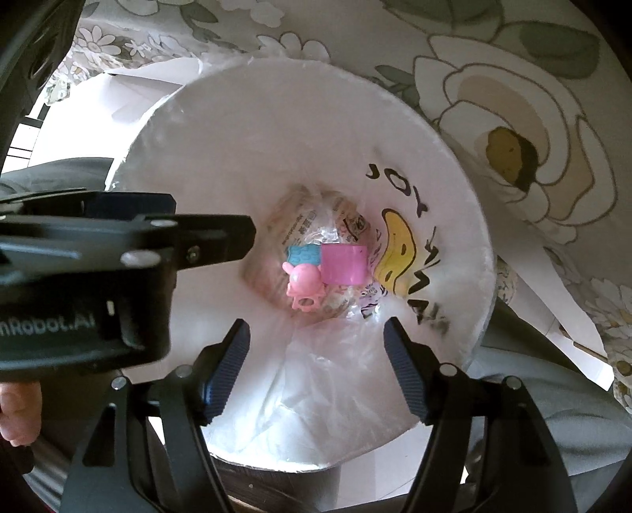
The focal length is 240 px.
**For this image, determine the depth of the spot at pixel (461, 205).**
Roughly 3.8 inches.

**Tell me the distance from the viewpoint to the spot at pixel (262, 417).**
Roughly 6.1 inches.

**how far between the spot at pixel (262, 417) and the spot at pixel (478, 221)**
Roughly 7.5 inches.

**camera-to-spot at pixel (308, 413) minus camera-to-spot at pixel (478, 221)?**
Roughly 2.3 inches.

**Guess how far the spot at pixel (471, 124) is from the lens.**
Roughly 2.7 inches.

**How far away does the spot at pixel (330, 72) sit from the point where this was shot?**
Roughly 3.6 inches.

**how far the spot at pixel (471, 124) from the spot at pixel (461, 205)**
Roughly 1.6 inches.

